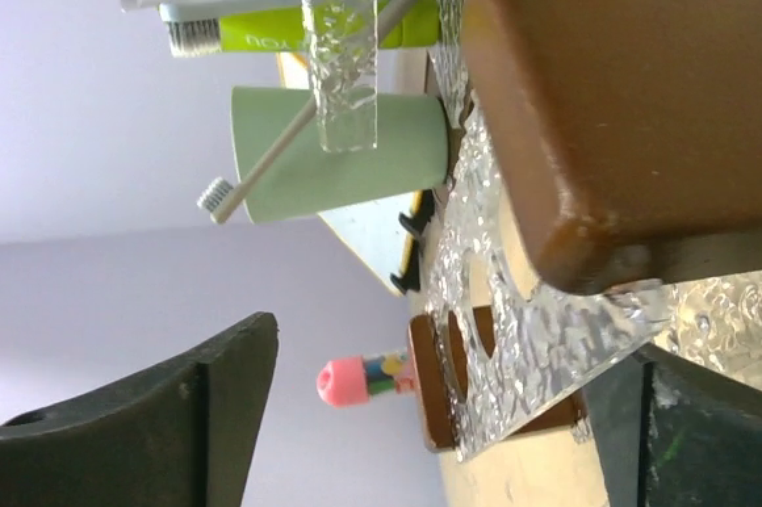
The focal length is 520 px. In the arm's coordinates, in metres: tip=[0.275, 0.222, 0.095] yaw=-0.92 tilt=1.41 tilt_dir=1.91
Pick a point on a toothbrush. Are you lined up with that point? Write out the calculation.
Toothbrush: pixel (224, 197)
Going straight down, the gripper lands at: (686, 294)
Offset right in the image ≈ -0.140 m
Offset up in the image ≈ -0.018 m (as if seen from straight overhead; perspective puts the point's pixel above the landing spot)
Image right, in the arm's axes = (cos(yaw), sin(yaw)) = (cos(-0.92), sin(-0.92)) = (0.606, -0.796)
Image up, in the arm's axes = (-sin(yaw), cos(yaw)) = (0.796, 0.606)
Move = offset right * image right + offset up * image up = -0.140 * (0.606, -0.796) + (-0.018) * (0.796, 0.606) = (-0.099, 0.101) m
Goal = tip + move = (0.275, 0.222) + (-0.099, 0.101) = (0.176, 0.323) m
Length of the move = sqrt((-0.099)^2 + 0.101^2) = 0.141 m
Lined up (within 0.02 m)? 0.141 >= 0.02, so no
